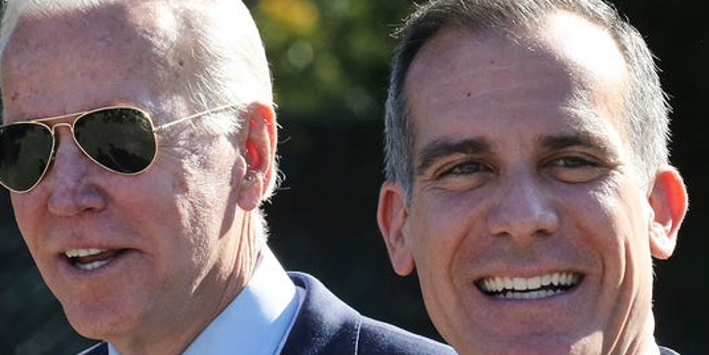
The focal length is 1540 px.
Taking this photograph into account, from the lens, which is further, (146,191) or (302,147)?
(302,147)

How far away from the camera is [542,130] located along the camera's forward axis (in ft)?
9.56

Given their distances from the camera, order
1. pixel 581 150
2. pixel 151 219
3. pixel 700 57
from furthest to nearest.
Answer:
1. pixel 700 57
2. pixel 151 219
3. pixel 581 150

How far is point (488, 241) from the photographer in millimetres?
2961

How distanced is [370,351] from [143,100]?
0.82 m

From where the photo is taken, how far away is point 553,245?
2.92m

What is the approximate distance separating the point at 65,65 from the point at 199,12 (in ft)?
1.23

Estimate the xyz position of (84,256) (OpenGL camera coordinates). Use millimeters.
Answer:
(-638, -186, -3632)

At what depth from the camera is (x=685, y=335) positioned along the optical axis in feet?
28.6

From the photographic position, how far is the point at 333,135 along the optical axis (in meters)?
9.66

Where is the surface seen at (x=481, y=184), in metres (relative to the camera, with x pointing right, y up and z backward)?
(0.25, -0.01, -2.98)

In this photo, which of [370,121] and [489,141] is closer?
[489,141]

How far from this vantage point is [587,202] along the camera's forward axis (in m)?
2.92

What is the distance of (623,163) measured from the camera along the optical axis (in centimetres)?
296

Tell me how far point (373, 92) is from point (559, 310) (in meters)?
7.22

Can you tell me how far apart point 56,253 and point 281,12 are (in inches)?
406

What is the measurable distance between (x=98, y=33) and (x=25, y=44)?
205 mm

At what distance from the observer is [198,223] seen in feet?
12.0

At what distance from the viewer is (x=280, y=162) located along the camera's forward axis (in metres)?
9.54

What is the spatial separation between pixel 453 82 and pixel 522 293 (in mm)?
439

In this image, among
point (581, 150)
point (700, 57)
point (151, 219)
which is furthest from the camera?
point (700, 57)

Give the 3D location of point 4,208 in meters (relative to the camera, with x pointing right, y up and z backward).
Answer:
(-2.08, -0.18, -9.14)
